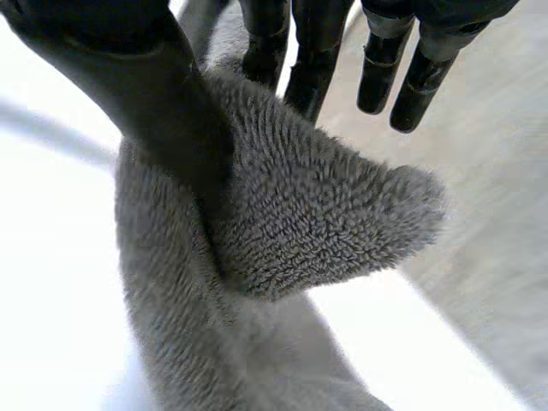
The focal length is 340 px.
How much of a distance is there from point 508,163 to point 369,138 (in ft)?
0.937

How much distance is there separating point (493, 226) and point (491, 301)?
5.06 inches

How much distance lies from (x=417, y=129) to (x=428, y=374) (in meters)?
0.471

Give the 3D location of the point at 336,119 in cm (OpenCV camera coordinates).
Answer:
(16.6, -21.3, 86.2)

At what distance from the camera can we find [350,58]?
0.866m

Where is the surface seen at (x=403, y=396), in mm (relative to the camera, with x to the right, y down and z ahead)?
(162, 236, 408)

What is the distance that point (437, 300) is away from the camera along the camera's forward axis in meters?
0.622

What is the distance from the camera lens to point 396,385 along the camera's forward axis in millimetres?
413

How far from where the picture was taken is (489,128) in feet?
2.028

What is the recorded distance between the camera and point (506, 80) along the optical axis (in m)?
0.614

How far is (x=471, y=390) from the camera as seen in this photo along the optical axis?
51.7 cm

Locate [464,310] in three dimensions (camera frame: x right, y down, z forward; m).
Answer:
(0.341, 0.190, 0.590)

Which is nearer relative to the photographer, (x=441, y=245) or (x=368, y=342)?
(x=368, y=342)

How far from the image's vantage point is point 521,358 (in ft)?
1.725

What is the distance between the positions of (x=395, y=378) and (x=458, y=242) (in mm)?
309

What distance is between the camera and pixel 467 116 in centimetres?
64.7

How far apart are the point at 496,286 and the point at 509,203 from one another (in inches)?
5.67

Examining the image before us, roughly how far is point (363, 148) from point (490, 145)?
25.9 cm

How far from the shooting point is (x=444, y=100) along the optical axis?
68.3 centimetres

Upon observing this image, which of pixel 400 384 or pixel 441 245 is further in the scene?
pixel 441 245
